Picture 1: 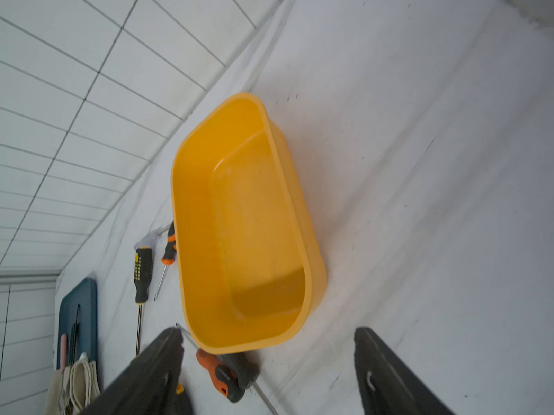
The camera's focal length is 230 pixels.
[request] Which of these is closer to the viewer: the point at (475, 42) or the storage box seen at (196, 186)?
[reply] the point at (475, 42)
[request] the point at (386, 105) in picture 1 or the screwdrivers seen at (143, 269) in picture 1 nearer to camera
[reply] the point at (386, 105) in picture 1
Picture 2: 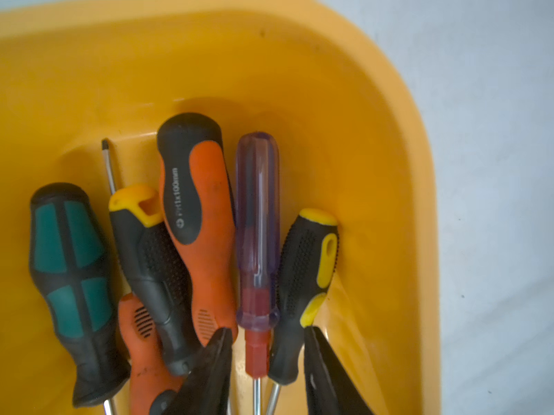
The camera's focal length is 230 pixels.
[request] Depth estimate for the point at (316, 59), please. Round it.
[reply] approx. 6 centimeters
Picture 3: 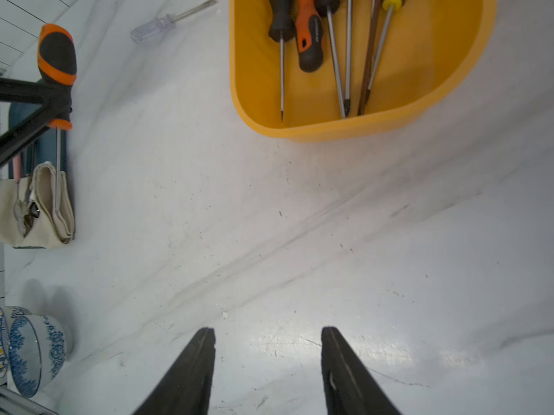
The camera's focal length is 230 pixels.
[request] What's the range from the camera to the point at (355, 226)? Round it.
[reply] approx. 21 centimeters
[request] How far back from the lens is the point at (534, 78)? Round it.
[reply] approx. 17 centimeters
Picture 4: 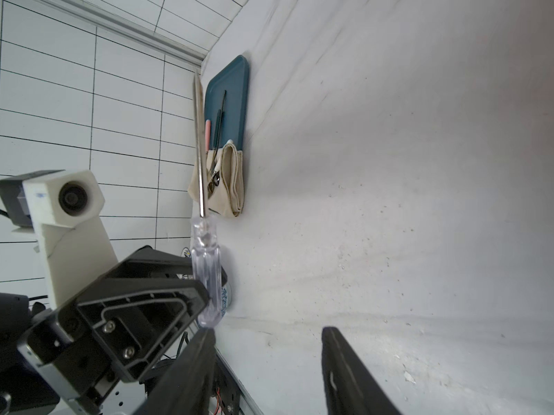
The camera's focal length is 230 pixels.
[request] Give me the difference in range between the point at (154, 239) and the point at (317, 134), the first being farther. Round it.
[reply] approx. 39 centimeters
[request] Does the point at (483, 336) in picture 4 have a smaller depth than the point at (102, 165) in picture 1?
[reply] yep
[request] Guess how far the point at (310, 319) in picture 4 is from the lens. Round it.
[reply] approx. 30 centimeters
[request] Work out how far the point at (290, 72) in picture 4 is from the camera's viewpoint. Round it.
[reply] approx. 36 centimeters
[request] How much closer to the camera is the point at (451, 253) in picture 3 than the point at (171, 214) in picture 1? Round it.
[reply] 24 centimeters
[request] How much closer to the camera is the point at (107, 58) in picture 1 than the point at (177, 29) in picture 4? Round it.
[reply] 29 centimeters
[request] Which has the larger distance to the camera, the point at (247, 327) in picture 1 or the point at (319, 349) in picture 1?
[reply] the point at (247, 327) in picture 1
